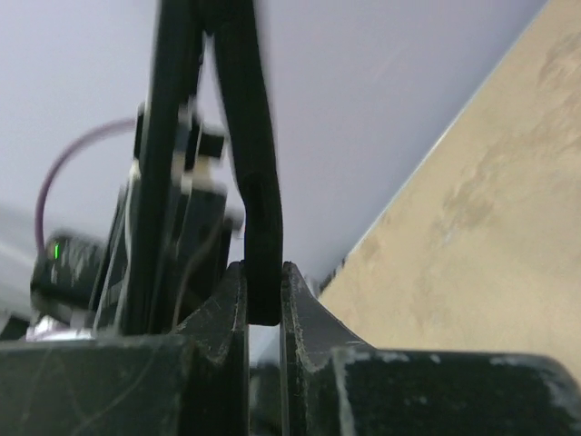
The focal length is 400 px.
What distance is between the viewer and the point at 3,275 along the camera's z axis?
0.784 m

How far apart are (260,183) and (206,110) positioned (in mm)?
545

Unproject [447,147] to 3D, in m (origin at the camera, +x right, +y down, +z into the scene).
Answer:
(0.234, -0.105, 0.603)

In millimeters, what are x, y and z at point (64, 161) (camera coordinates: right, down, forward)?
(-397, -100, 671)

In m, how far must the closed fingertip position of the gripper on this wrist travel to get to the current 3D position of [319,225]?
0.601

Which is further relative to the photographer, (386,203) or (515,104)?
(386,203)

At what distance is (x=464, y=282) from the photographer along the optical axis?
45.9cm

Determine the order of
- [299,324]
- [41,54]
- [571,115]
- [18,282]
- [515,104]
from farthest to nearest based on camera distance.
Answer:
[18,282] → [41,54] → [515,104] → [571,115] → [299,324]

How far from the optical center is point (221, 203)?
23.1 cm

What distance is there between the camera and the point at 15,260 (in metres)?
0.792

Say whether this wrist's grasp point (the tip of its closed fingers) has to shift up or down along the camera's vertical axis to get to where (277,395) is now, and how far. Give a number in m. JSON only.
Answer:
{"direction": "down", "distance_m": 0.188}

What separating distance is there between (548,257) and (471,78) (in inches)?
14.30

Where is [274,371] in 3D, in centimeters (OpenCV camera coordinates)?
(-2.1, 19.5, 49.8)

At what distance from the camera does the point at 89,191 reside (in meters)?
0.707

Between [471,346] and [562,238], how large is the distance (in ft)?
0.450

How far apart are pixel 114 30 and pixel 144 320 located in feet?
1.922

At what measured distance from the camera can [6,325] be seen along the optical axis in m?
1.047

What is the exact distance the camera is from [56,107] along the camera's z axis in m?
0.632

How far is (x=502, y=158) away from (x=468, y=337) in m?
0.224

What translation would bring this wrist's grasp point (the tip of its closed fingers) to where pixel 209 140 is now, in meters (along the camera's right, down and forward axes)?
(-0.045, -0.081, 0.117)

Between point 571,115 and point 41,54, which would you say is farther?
point 41,54

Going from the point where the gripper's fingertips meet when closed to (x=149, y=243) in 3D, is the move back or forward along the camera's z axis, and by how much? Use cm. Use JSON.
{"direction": "back", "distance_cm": 2.4}

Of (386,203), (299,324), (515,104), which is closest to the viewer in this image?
(299,324)

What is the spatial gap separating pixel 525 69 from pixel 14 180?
848 millimetres

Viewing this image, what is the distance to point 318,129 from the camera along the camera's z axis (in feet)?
2.161

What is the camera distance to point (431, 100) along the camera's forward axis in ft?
2.135

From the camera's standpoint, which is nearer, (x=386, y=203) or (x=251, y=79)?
(x=251, y=79)
